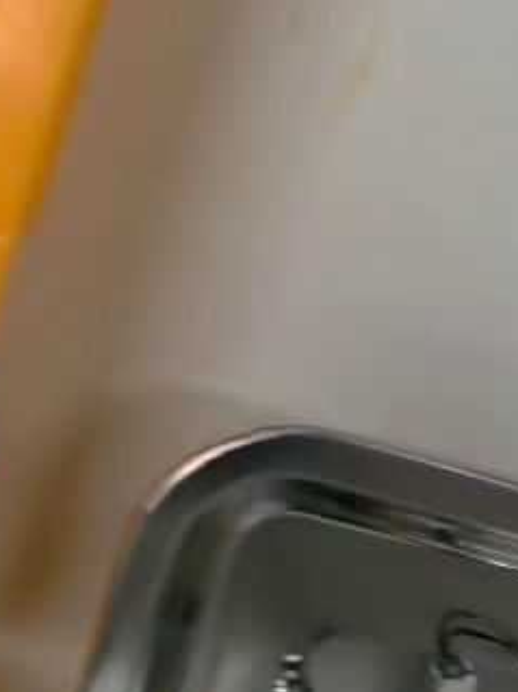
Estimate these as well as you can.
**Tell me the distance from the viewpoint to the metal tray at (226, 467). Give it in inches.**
Roughly 7.6in

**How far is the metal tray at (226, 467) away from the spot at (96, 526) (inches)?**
Roughly 2.0in

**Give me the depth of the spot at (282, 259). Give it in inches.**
Roughly 8.6in

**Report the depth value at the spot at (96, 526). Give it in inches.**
Roughly 8.9in

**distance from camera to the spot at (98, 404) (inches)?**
Roughly 8.7in

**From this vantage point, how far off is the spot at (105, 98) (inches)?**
Roughly 8.3in

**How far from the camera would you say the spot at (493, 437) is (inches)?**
Roughly 9.0in

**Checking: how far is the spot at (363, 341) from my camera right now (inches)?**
Roughly 8.8in

